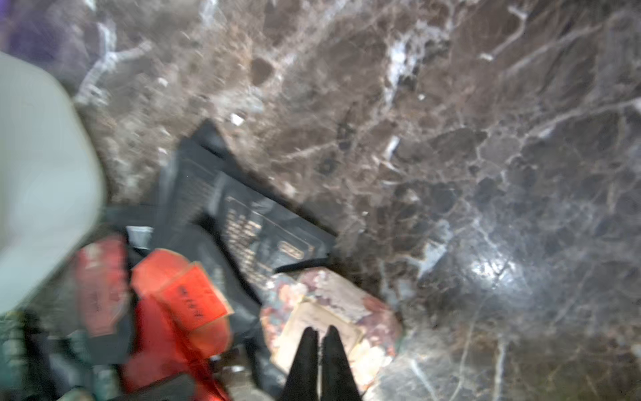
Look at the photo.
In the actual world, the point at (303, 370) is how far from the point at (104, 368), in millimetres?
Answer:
224 mm.
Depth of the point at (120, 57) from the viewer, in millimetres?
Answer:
169 mm.
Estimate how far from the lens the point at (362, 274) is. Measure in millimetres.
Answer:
124 mm.
